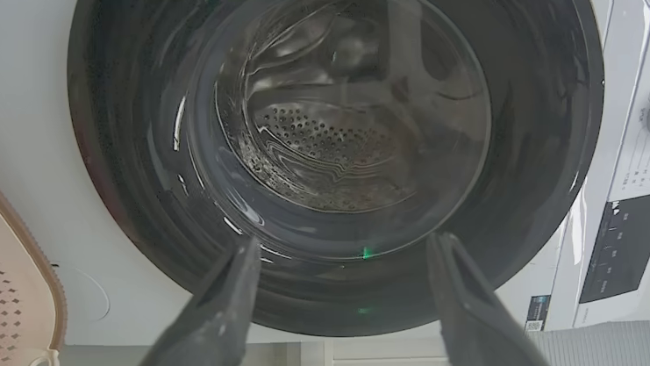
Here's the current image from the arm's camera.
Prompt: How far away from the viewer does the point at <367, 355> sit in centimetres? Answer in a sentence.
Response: It's roughly 195.7 cm from the lens.

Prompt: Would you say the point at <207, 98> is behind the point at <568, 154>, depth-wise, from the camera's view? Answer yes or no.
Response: yes

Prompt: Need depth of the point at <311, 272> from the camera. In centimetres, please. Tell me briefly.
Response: Around 51.7 cm.

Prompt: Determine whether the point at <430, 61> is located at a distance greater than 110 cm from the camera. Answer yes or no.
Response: no

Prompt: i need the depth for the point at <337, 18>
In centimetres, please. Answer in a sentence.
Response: It's 43.6 cm away.

